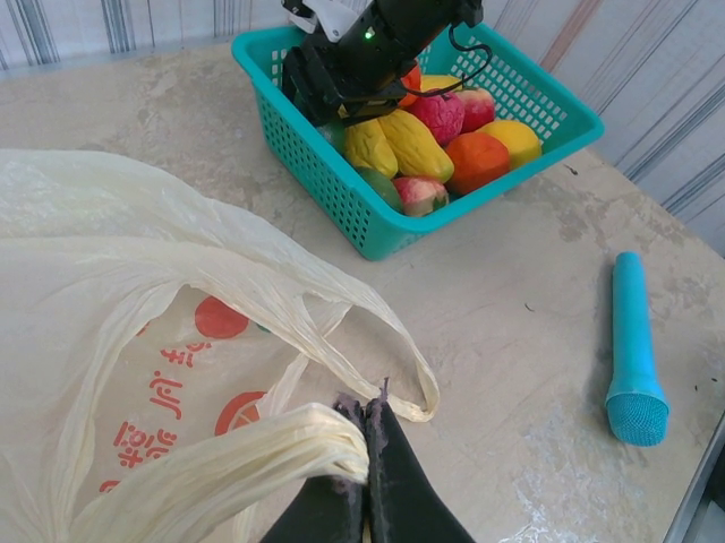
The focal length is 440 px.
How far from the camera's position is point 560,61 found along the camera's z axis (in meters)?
0.714

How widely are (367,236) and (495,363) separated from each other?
0.168 metres

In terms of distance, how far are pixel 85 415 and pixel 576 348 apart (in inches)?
16.91

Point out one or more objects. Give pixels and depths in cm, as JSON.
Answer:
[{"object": "table", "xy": [147, 113], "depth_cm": 46.6}]

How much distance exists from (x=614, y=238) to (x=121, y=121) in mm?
597

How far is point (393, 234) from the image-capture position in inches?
14.65

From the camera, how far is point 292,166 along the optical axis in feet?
1.496

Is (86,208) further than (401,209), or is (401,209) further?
(401,209)

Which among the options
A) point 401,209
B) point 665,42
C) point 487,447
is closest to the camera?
point 487,447

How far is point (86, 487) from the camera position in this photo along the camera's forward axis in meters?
0.272

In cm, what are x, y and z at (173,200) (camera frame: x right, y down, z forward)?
(-14.8, -5.5, 35.4)

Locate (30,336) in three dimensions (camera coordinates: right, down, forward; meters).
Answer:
(-0.217, 0.045, 0.289)

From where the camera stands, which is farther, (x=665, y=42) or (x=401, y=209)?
(x=665, y=42)

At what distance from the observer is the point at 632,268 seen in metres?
0.498

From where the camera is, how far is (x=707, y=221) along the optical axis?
659mm

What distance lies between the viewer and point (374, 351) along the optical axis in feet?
1.256

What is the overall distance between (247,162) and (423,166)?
0.608 feet

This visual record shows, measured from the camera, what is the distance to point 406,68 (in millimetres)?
370
